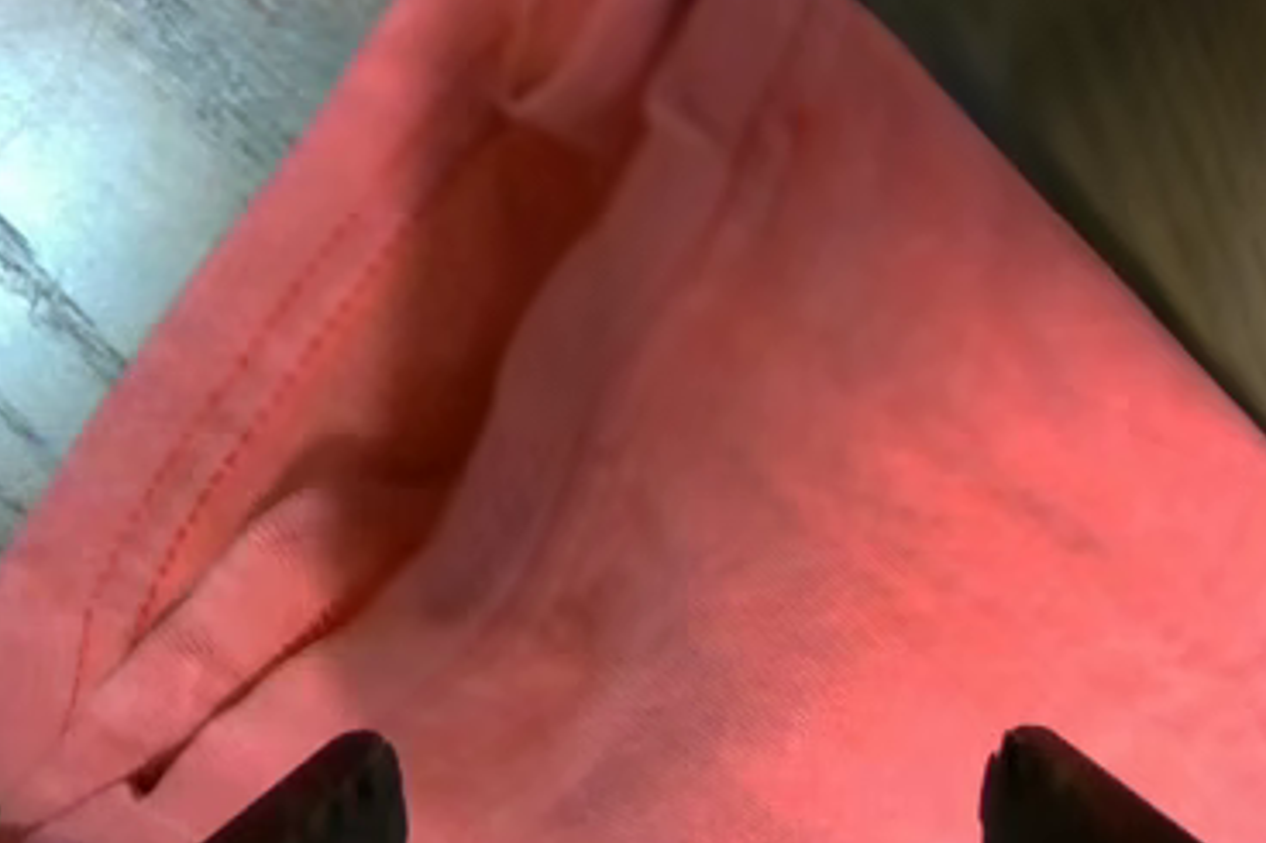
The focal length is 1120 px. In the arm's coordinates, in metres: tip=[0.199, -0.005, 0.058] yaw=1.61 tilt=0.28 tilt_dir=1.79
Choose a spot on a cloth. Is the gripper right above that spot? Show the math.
Cloth: at (662, 466)
Going straight down, the gripper lands at: (553, 439)
Offset right in the picture ≈ 0.016 m
Offset up in the picture ≈ -0.007 m
Picture right, in the arm's axes = (cos(yaw), sin(yaw)) = (cos(1.61), sin(1.61)) = (-0.039, 0.999)
Picture up, in the arm's axes = (-sin(yaw), cos(yaw)) = (-0.999, -0.039)
Move = offset right * picture right + offset up * picture up = 0.016 * (-0.039, 0.999) + (-0.007) * (-0.999, -0.039) = (0.006, 0.016) m
New position = tip + move = (0.199, -0.005) + (0.006, 0.016) = (0.205, 0.011) m
Length of the move = sqrt(0.006^2 + 0.016^2) = 0.017 m
Lined up (within 0.02 m)? 0.017 < 0.02, so yes
